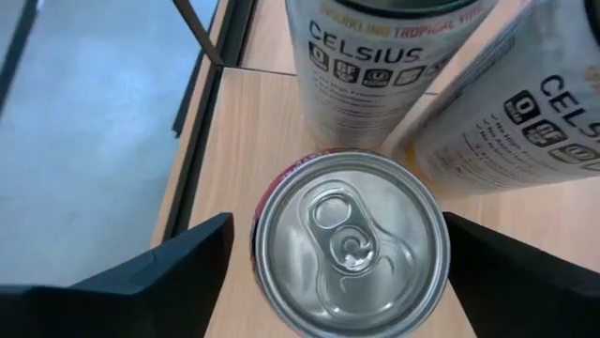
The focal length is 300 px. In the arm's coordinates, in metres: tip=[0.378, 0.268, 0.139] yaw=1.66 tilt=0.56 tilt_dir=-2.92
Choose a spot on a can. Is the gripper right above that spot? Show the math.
Can: at (351, 245)
Spot straight below the gripper: (330, 225)
Error right in the picture ≈ 0.005 m
Error up in the picture ≈ -0.007 m
Picture right, in the arm's axes = (cos(yaw), sin(yaw)) = (cos(1.66), sin(1.66)) = (-0.089, 0.996)
Picture up, in the arm's axes = (-sin(yaw), cos(yaw)) = (-0.996, -0.089)
Move = error right × picture right + error up × picture up = 0.005 × (-0.089, 0.996) + (-0.007) × (-0.996, -0.089) = (0.007, 0.006) m
New position = tip + move = (0.378, 0.268) + (0.007, 0.006) = (0.385, 0.274) m
Distance to move = √(0.007² + 0.006²) = 0.009 m
Lined up (within 0.02 m)? 0.009 < 0.02, so yes
